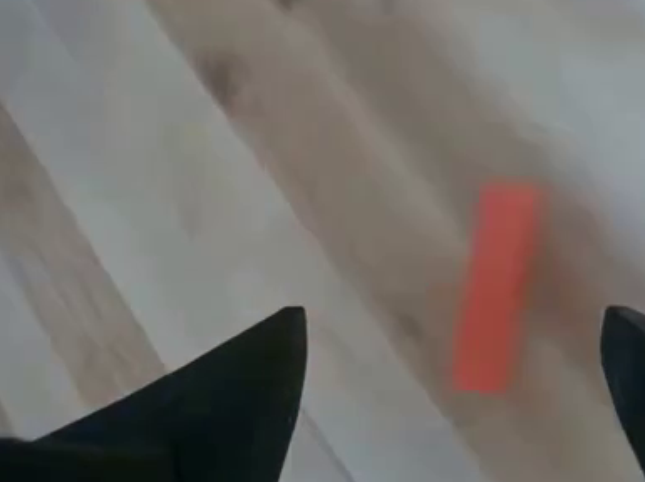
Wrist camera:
Query: Find a red bar block. Give the pixel, then the depth in cm.
Result: (496, 285), 15.4 cm
